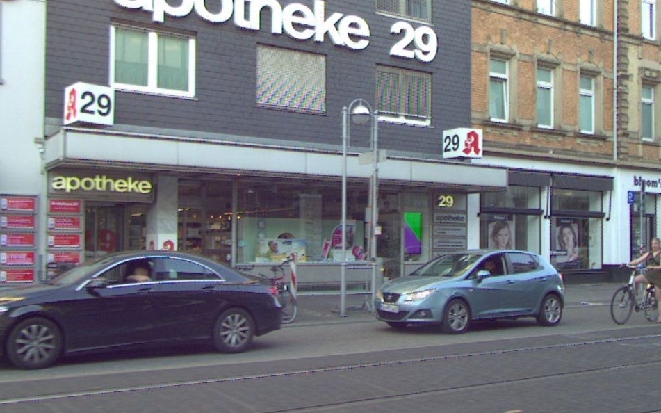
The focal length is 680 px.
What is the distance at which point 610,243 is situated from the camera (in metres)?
26.5

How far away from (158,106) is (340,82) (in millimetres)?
5570

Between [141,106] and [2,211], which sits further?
[141,106]

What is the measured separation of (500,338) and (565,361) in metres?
1.62

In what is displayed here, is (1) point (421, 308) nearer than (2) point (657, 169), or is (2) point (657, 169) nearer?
(1) point (421, 308)

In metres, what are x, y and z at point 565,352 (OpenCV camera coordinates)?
(2.88, 1.74, 8.71)

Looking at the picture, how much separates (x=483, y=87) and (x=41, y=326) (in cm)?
1794

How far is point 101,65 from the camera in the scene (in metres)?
15.6

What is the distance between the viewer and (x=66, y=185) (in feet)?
49.6

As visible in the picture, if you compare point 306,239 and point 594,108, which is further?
point 594,108

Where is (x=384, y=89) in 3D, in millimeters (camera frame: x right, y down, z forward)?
(1541, -3330, 20646)

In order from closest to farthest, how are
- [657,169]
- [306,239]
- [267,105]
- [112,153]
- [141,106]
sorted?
1. [112,153]
2. [141,106]
3. [267,105]
4. [306,239]
5. [657,169]

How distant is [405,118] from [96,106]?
9.83 m

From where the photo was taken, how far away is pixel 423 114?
21.5 meters

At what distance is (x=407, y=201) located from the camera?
21.9m

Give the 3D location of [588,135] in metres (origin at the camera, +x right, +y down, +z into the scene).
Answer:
(9.34, -2.47, 26.04)

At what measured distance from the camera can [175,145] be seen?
15.0 meters

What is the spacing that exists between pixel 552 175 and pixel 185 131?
13810mm

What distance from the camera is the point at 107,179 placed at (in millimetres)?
15612

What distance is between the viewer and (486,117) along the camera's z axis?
75.0 ft

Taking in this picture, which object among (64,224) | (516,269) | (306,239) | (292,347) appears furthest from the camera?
(306,239)

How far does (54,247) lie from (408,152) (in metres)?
10.7

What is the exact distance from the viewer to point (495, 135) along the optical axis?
76.4 ft
